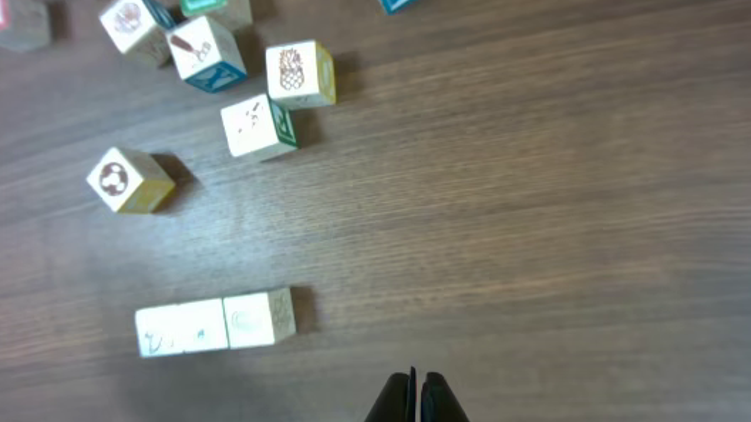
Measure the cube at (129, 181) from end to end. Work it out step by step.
Real span ~ 4.0 cm
Edges: (108, 203), (153, 158)
Span in pixels = sqrt((153 - 108)**2 + (203 - 158)**2) = 64 px
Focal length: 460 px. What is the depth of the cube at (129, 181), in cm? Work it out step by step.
Distance from the camera = focal length * real span / span in pixels = 460 * 4.0 / 64 = 28.8 cm
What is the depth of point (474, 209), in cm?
27.3
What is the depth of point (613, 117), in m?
0.259
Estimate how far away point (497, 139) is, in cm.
27.1
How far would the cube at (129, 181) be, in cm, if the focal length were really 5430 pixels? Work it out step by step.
Distance from the camera = focal length * real span / span in pixels = 5430 * 4.0 / 64 = 339.4 cm
